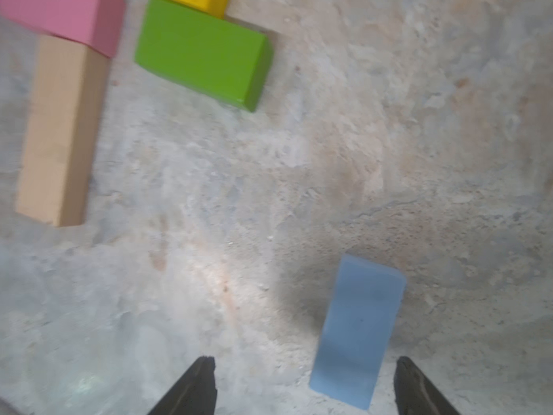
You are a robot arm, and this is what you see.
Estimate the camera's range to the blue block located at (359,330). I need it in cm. approx. 11.1 centimetres
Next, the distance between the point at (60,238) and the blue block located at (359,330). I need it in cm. approx. 18.1 centimetres
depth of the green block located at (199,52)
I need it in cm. approx. 13.1 centimetres
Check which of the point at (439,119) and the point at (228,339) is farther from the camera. the point at (228,339)
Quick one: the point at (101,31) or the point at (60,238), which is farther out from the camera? the point at (60,238)
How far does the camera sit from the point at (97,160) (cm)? approx. 16.6 centimetres
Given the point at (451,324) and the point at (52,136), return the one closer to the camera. the point at (451,324)
